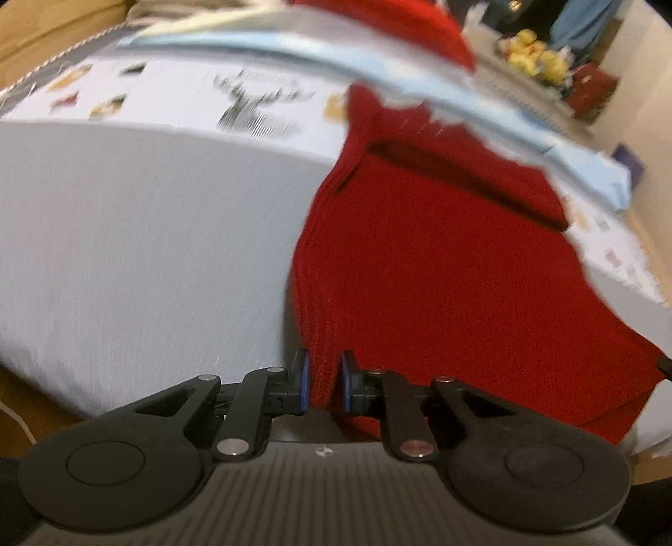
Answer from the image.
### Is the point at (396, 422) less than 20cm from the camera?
Yep

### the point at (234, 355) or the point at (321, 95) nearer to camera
The point at (234, 355)

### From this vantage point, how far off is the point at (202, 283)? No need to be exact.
24cm

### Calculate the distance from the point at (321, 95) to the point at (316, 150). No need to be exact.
21cm

